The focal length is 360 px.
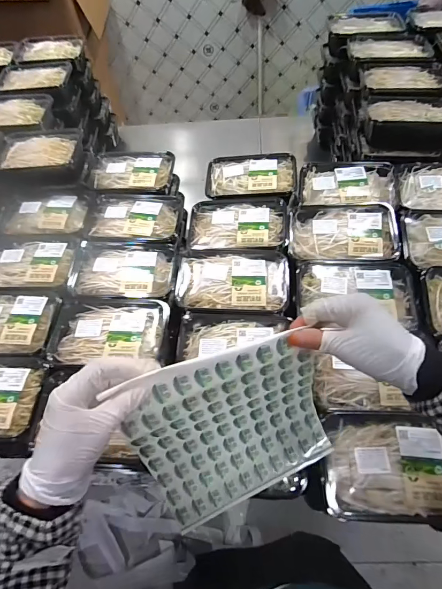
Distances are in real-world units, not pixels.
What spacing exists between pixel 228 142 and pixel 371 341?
2.12m

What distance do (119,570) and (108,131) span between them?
1581 millimetres

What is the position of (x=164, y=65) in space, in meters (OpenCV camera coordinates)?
(-0.360, -1.462, 2.297)

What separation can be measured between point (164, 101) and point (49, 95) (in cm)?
177.9

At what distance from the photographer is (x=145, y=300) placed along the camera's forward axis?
0.62 m

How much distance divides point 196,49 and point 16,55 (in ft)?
4.99

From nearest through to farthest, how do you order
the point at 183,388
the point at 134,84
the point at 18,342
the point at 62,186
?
the point at 183,388, the point at 18,342, the point at 62,186, the point at 134,84

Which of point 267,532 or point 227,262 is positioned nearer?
point 227,262

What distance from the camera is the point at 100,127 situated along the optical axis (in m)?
1.18

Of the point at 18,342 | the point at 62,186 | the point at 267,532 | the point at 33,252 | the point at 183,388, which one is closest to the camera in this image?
the point at 183,388

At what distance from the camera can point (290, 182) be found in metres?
0.73

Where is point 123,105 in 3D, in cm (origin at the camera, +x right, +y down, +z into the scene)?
(-68.7, -134.3, 255.1)

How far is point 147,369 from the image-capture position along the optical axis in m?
0.34

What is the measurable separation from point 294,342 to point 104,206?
55.4 centimetres

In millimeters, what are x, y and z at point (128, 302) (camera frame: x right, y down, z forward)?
(-159, 14, 620)

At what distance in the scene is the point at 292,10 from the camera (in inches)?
84.65

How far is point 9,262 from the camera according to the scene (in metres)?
0.69

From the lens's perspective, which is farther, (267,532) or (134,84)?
(134,84)

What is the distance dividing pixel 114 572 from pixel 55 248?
4.198ft

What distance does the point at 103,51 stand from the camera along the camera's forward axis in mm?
1926

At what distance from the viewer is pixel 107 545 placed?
4.453ft

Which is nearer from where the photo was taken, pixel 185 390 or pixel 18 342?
pixel 185 390

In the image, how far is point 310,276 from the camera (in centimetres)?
61.0
